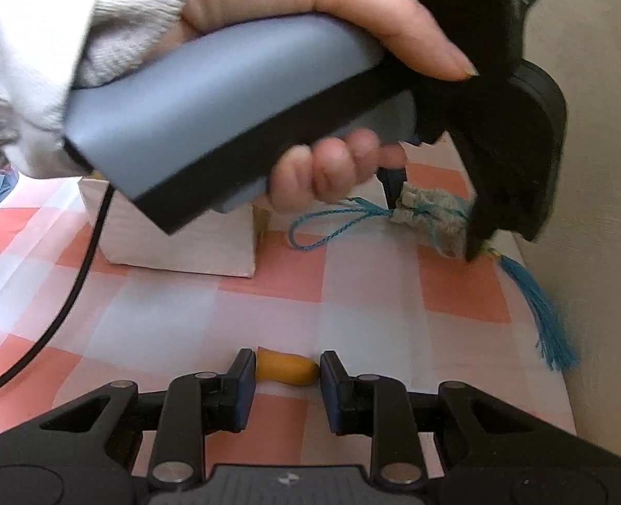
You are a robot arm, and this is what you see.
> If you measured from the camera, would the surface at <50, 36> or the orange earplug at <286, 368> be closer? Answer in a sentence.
In the comparison between the surface at <50, 36> and the orange earplug at <286, 368>, the closer to the camera is the surface at <50, 36>.
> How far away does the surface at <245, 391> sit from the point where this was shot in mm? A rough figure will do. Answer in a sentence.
The camera is separated from the surface at <245, 391> by 106 mm.
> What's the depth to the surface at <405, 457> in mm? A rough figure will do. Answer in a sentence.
The distance between the lens and the surface at <405, 457> is 60 mm.
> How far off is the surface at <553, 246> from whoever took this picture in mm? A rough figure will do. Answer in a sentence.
Measured from the camera, the surface at <553, 246> is 214 mm away.
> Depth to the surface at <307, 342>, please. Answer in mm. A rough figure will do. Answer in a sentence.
The z-distance from the camera to the surface at <307, 342> is 179 mm.
